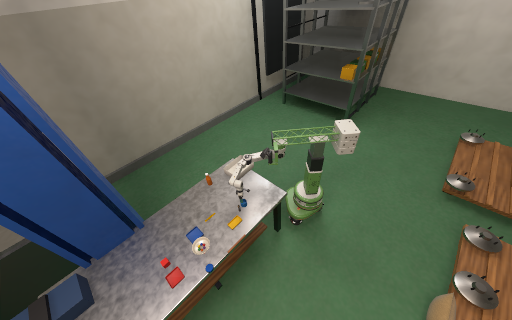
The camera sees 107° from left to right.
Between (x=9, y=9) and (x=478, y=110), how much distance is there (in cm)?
835.4

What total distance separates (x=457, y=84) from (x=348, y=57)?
8.698 feet

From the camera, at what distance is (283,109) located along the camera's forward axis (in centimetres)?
530.8

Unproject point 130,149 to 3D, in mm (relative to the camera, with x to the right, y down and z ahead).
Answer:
(-2473, -207, 3786)

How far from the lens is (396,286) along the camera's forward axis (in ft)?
7.06

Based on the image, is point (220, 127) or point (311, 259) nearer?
point (311, 259)

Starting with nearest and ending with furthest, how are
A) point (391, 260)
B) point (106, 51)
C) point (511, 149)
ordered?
1. point (391, 260)
2. point (106, 51)
3. point (511, 149)

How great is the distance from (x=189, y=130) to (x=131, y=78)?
155.4 centimetres

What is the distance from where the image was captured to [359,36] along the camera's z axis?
4188mm

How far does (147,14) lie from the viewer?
10.158 feet

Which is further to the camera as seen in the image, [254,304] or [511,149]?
[511,149]

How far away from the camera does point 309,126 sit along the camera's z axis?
181.04 inches

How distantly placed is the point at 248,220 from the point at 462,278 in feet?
7.30

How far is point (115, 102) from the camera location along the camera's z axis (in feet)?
10.77

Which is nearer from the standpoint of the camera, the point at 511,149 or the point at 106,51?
the point at 106,51

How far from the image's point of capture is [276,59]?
5607 mm

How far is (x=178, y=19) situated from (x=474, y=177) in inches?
215.10

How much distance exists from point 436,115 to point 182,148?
5946 millimetres

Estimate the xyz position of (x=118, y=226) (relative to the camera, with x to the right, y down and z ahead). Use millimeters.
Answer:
(-1284, 621, 1794)

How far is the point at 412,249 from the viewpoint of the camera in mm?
2418

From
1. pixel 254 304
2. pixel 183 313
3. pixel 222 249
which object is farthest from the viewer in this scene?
pixel 254 304

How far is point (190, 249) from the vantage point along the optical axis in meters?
1.79

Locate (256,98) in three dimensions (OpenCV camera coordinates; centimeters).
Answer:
(1.5, -182.2, 569.3)
